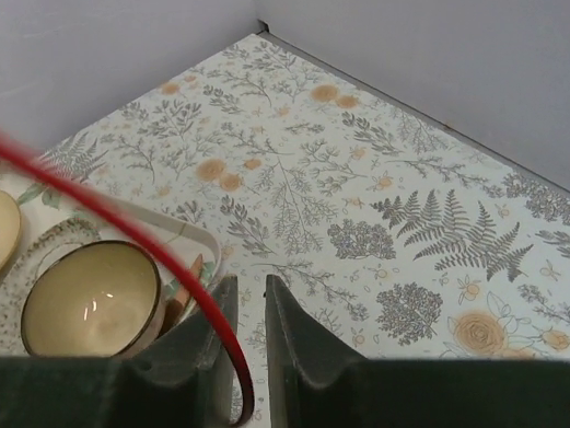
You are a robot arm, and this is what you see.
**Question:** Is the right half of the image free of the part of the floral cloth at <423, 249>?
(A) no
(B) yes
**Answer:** (A) no

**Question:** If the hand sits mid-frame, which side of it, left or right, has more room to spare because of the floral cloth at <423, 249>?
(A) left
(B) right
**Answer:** (A) left

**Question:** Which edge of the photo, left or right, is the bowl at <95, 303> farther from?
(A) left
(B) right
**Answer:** (B) right

